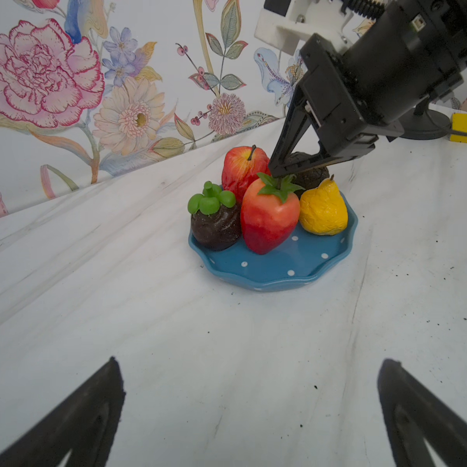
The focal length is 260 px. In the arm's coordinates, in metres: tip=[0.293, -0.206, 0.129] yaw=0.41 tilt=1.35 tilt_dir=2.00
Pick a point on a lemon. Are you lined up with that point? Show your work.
Lemon: pixel (322, 208)
Spot straight below the gripper: (266, 460)
Gap right in the picture ≈ 0.068 m
Gap up in the picture ≈ 0.179 m
Picture right, in the arm's axes = (cos(yaw), sin(yaw)) = (cos(0.41), sin(0.41)) = (0.917, 0.399)
Picture up, in the arm's axes = (-sin(yaw), cos(yaw)) = (-0.399, 0.917)
Move = gap right · picture right + gap up · picture up = 0.068 · (0.917, 0.399) + 0.179 · (-0.399, 0.917) = (-0.009, 0.191) m
Target = tip + move = (0.293, -0.206) + (-0.009, 0.191) = (0.284, -0.015) m
Distance to move = √((-0.009)² + 0.191²) = 0.191 m
Lined up (within 0.02 m)? 0.191 ≥ 0.02, so no
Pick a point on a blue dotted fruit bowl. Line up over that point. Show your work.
Blue dotted fruit bowl: pixel (281, 279)
Spot straight below the gripper: (266, 460)
Gap right in the picture ≈ 0.021 m
Gap up in the picture ≈ 0.121 m
Picture right, in the arm's axes = (cos(yaw), sin(yaw)) = (cos(0.41), sin(0.41)) = (0.917, 0.399)
Picture up, in the arm's axes = (-sin(yaw), cos(yaw)) = (-0.399, 0.917)
Move = gap right · picture right + gap up · picture up = 0.021 · (0.917, 0.399) + 0.121 · (-0.399, 0.917) = (-0.029, 0.119) m
Target = tip + move = (0.293, -0.206) + (-0.029, 0.119) = (0.264, -0.087) m
Distance to move = √((-0.029)² + 0.119²) = 0.122 m
Lined up before moving (within 0.02 m)? 0.122 ≥ 0.02, so no
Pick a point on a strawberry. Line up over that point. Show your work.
Strawberry: pixel (269, 218)
Spot straight below the gripper: (266, 460)
Gap right in the picture ≈ 0.012 m
Gap up in the picture ≈ 0.159 m
Picture right, in the arm's axes = (cos(yaw), sin(yaw)) = (cos(0.41), sin(0.41)) = (0.917, 0.399)
Picture up, in the arm's axes = (-sin(yaw), cos(yaw)) = (-0.399, 0.917)
Move = gap right · picture right + gap up · picture up = 0.012 · (0.917, 0.399) + 0.159 · (-0.399, 0.917) = (-0.052, 0.151) m
Target = tip + move = (0.293, -0.206) + (-0.052, 0.151) = (0.241, -0.055) m
Distance to move = √((-0.052)² + 0.151²) = 0.160 m
Lined up before moving (within 0.02 m)? 0.160 ≥ 0.02, so no
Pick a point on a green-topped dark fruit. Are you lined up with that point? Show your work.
Green-topped dark fruit: pixel (215, 222)
Spot straight below the gripper: (266, 460)
Gap right in the picture ≈ -0.042 m
Gap up in the picture ≈ 0.166 m
Picture right, in the arm's axes = (cos(yaw), sin(yaw)) = (cos(0.41), sin(0.41)) = (0.917, 0.399)
Picture up, in the arm's axes = (-sin(yaw), cos(yaw)) = (-0.399, 0.917)
Move = gap right · picture right + gap up · picture up = -0.042 · (0.917, 0.399) + 0.166 · (-0.399, 0.917) = (-0.105, 0.135) m
Target = tip + move = (0.293, -0.206) + (-0.105, 0.135) = (0.188, -0.071) m
Distance to move = √((-0.105)² + 0.135²) = 0.171 m
Lined up (within 0.02 m)? 0.171 ≥ 0.02, so no
